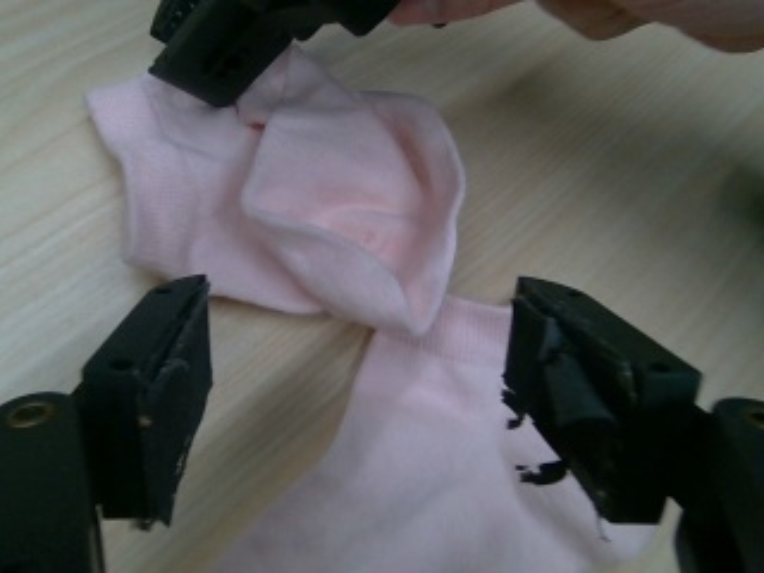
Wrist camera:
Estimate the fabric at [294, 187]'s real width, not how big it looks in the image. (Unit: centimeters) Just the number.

10.6

